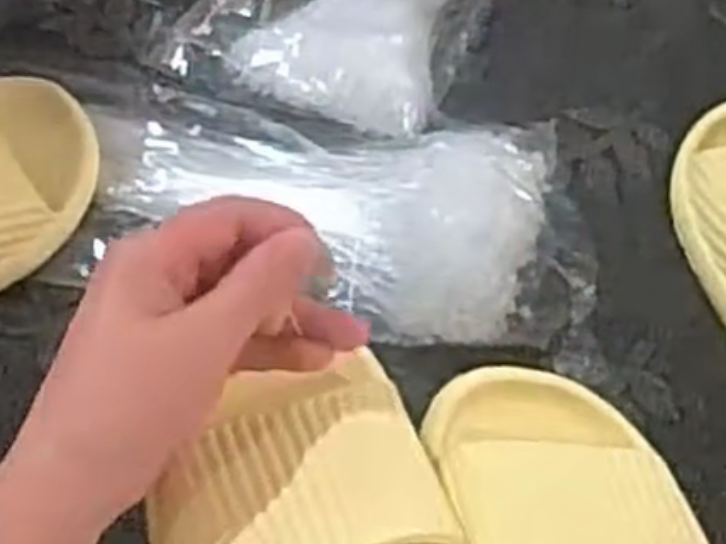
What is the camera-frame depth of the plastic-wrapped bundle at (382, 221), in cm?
57.3
